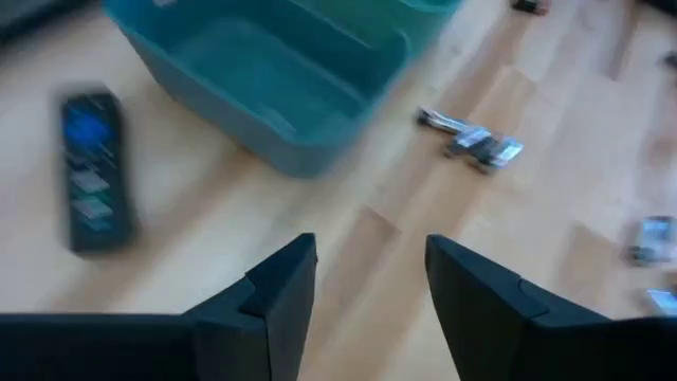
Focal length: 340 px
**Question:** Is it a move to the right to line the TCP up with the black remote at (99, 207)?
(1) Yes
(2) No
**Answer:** (2) No

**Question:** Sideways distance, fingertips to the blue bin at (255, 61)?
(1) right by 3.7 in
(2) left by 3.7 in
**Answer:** (2) left by 3.7 in

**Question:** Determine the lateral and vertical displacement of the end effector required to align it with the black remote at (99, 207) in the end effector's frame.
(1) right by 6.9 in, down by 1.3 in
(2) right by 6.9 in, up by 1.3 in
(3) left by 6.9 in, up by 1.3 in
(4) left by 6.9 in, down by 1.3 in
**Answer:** (4) left by 6.9 in, down by 1.3 in

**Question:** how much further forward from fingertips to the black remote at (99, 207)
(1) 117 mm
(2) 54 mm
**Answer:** (1) 117 mm

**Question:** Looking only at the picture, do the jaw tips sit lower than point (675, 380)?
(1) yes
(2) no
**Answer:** (2) no

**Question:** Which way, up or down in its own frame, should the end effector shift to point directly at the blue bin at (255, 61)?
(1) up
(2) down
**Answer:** (1) up

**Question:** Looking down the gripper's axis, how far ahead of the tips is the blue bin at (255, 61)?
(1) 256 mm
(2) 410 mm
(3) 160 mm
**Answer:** (1) 256 mm

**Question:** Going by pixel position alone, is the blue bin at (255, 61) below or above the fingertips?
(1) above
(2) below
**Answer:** (1) above

